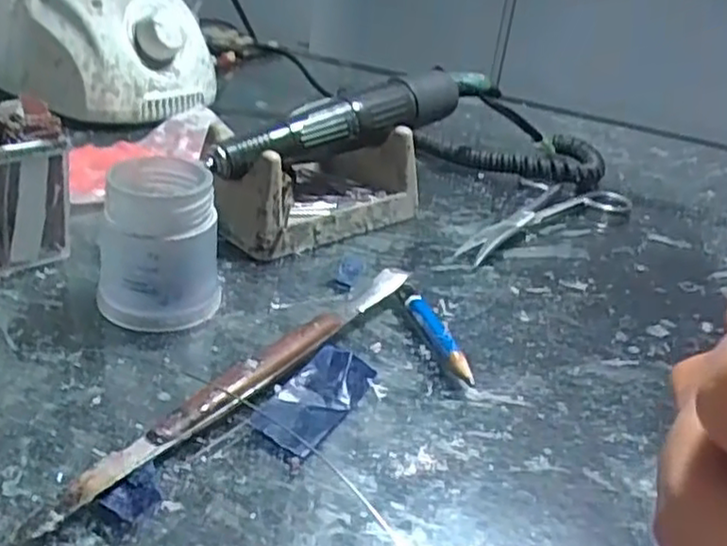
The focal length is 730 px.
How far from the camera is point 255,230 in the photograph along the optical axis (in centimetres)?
30.8

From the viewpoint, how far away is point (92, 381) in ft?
0.747

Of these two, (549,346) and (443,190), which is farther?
(443,190)

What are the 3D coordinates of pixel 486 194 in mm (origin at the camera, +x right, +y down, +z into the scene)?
(70, -45, 418)

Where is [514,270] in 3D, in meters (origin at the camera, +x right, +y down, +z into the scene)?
(0.068, -0.001, 0.334)

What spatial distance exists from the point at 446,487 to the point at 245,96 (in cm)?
42.4

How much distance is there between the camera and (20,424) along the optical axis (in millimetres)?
207

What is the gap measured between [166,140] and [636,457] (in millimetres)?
298

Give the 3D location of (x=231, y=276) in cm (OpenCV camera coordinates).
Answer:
(-5.3, 0.1, 29.4)

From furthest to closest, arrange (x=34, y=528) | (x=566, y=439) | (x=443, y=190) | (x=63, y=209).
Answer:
(x=443, y=190), (x=63, y=209), (x=566, y=439), (x=34, y=528)

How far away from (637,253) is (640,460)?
157 millimetres

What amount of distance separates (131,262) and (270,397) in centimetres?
6.6

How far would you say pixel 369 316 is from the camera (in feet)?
0.915

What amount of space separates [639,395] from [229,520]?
0.151 metres

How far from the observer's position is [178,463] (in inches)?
7.95

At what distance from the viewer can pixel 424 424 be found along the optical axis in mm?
233

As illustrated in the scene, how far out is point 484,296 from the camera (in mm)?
308

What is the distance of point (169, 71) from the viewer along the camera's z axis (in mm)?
433

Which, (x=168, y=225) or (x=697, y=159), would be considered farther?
(x=697, y=159)

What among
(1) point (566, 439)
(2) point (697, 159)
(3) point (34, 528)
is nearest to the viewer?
(3) point (34, 528)

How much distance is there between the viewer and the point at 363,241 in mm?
339

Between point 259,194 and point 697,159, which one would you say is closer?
point 259,194
